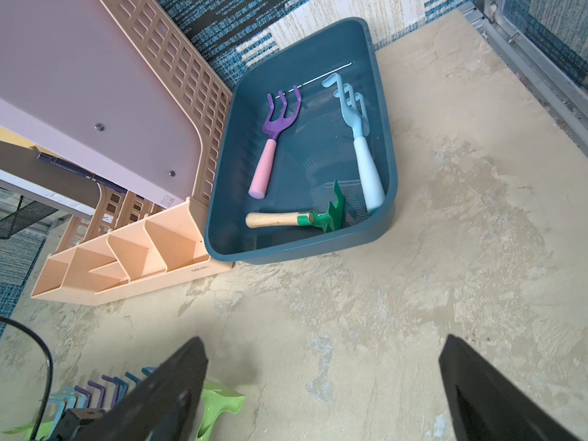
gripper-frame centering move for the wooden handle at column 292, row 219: 1.8 inches left, 2.9 inches down
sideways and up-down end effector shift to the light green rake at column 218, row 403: 4.4 inches left, 7.5 inches down
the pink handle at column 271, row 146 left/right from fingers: 3.8 inches left
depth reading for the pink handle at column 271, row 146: 17.1 inches
